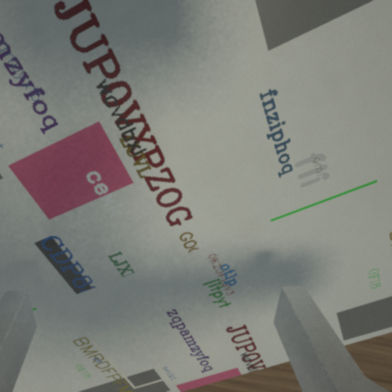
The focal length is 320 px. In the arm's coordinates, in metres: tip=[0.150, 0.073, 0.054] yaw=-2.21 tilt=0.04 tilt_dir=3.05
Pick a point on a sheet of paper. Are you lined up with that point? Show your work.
Sheet of paper: at (155, 182)
Going straight down, the gripper lands at: (152, 264)
Error right in the image ≈ 0.001 m
Error up in the image ≈ 0.041 m
Image right, in the arm's axes = (cos(yaw), sin(yaw)) = (cos(-2.21), sin(-2.21)) = (-0.597, -0.803)
Image up, in the arm's axes = (-sin(yaw), cos(yaw)) = (0.803, -0.597)
Move = error right × image right + error up × image up = 0.001 × (-0.597, -0.803) + 0.041 × (0.803, -0.597) = (0.032, -0.025) m
Goal = tip + move = (0.150, 0.073) + (0.032, -0.025) = (0.182, 0.048) m
Distance to move = √(0.032² + (-0.025)²) = 0.041 m
Lined up (within 0.02 m)? 0.041 ≥ 0.02, so no
